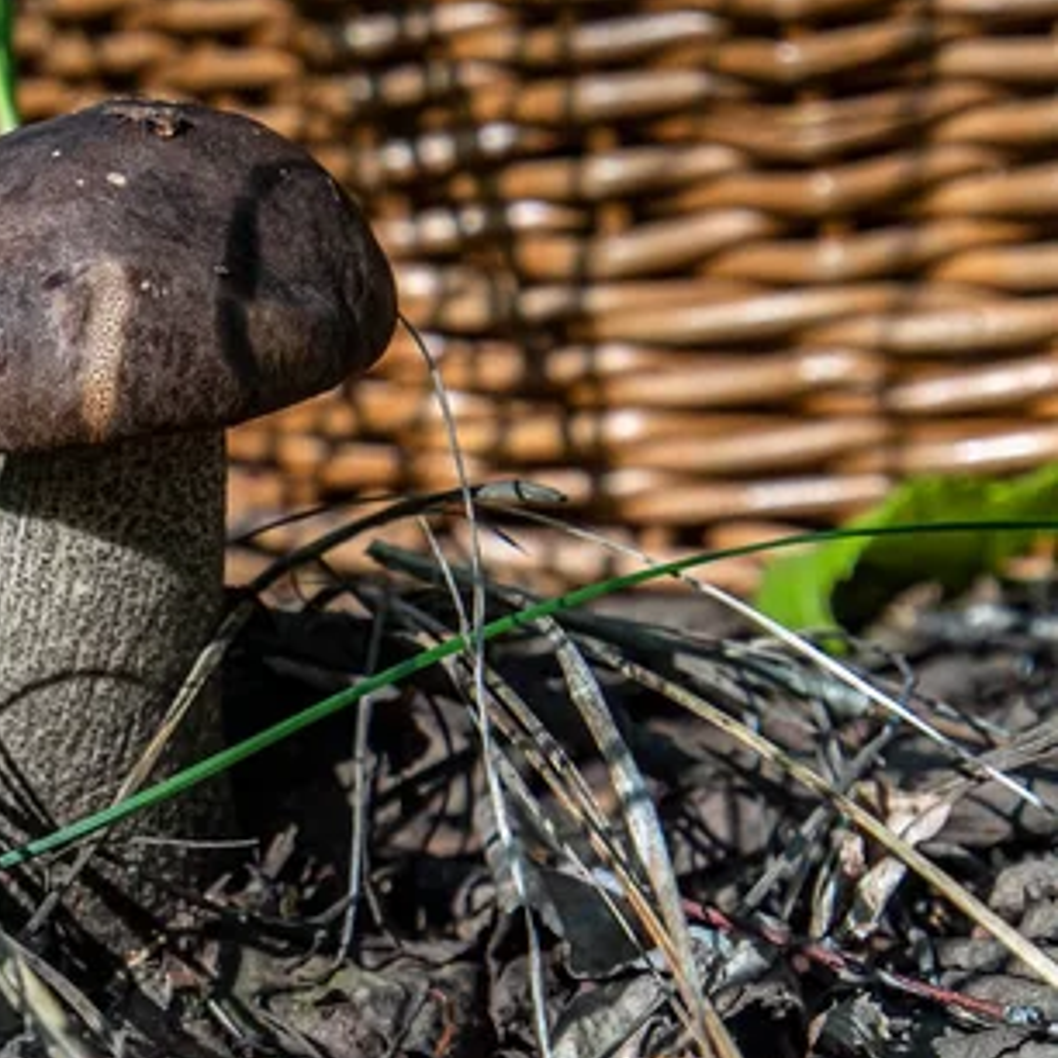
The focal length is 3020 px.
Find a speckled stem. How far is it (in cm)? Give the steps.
Location: (95, 644)
Edges: (67, 821), (126, 444)
Apparent span = sqrt((126 - 67)^2 + (821 - 444)^2) = 382 px
Actual span ≈ 5.5 cm
Depth = focal length * actual span / apparent span = 3020 * 5.5 / 382 = 43.5 cm
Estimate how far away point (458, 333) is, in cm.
54.2
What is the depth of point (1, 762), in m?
0.44
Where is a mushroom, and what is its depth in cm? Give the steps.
Location: (105, 416)
Edges: (36, 831), (153, 105)
Apparent span = sqrt((153 - 36)^2 + (831 - 105)^2) = 735 px
Actual span ≈ 9.5 cm
Depth = focal length * actual span / apparent span = 3020 * 9.5 / 735 = 39.0 cm
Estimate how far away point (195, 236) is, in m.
0.38
